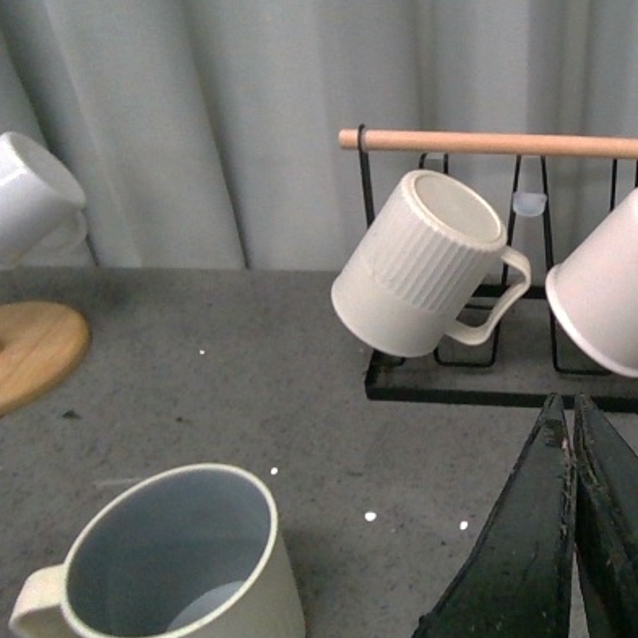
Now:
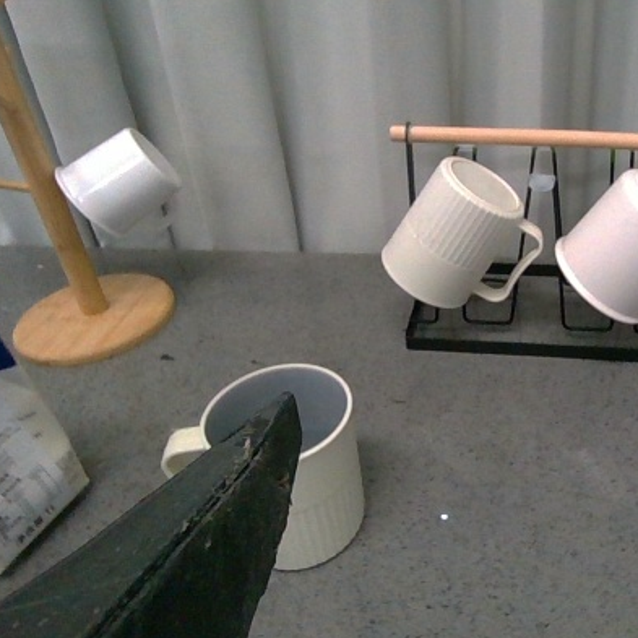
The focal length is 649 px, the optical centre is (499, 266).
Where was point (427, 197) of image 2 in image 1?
[385, 225]
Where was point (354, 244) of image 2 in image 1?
[309, 258]
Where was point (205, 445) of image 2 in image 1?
[64, 605]
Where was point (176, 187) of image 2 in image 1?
[77, 204]
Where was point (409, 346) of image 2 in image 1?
[370, 396]
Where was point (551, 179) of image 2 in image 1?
[540, 200]
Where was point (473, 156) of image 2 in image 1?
[444, 165]
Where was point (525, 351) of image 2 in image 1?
[509, 401]
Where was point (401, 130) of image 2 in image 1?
[353, 136]
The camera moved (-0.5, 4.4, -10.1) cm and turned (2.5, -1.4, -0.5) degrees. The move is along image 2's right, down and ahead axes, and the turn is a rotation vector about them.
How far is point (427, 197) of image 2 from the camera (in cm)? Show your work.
In image 1: (385, 225)
Lens distortion: small
Corrected for the turn = (385, 225) rotated by (-2.5, 1.4, 0.5) degrees = (402, 253)
Disparity in y = 253 - 197 = 56 px
Pixels from centre = 253 - 266 = -13 px
Depth = (focal length * move down - pixels from centre * move ahead) / disparity = (649 * 4.4 - (-13) * (-10.1)) / 56 = (2855.6 - 131.3) / 56 = 2724.3 / 56 = 48.6 cm
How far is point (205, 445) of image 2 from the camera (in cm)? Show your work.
In image 1: (64, 605)
Lens distortion: small
Corrected for the turn = (64, 605) rotated by (-2.5, 1.4, 0.5) degrees = (74, 632)
Disparity in y = 632 - 445 = 187 px
Pixels from centre = 632 - 266 = 366 px
Depth = (focal length * move down - pixels from centre * move ahead) / disparity = (649 * 4.4 - 366 * (-10.1)) / 187 = (2855.6 - (-3696.6)) / 187 = 6552.2 / 187 = 35.0 cm
